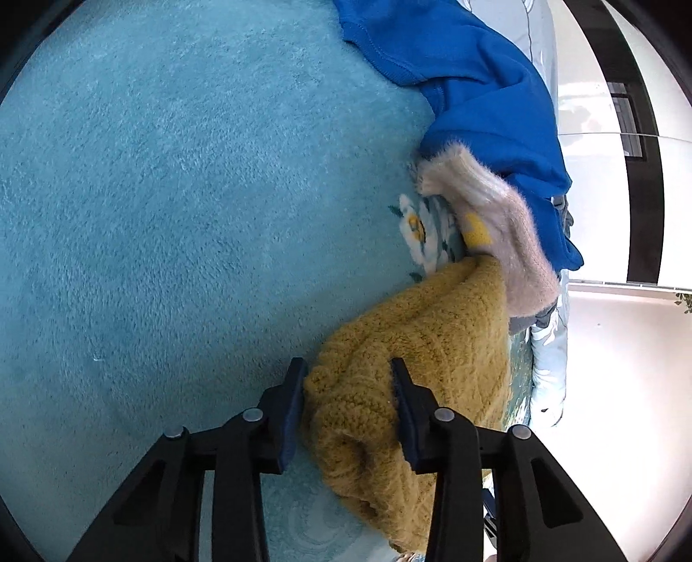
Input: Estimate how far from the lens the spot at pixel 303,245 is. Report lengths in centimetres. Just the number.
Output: 12.8
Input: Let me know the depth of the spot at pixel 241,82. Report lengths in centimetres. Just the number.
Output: 9.4
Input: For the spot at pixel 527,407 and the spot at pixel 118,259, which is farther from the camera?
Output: spot at pixel 527,407
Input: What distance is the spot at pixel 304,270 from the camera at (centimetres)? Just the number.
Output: 13.0
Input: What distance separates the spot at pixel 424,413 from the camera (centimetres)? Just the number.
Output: 7.6
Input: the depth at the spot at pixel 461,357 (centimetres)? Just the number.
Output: 12.6
